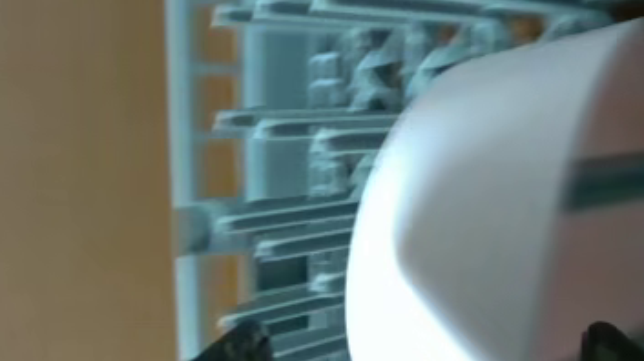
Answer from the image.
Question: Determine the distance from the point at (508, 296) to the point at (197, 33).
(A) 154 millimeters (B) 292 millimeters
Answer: (B)

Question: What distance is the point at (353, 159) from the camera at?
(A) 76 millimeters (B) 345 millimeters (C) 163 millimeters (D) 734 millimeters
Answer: (B)

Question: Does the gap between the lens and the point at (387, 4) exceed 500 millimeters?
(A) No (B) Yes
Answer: (A)

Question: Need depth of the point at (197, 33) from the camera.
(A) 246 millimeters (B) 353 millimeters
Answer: (B)

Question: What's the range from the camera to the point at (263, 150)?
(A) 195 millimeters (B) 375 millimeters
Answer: (B)

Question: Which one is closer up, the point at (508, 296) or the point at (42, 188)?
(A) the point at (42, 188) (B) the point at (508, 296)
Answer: (B)

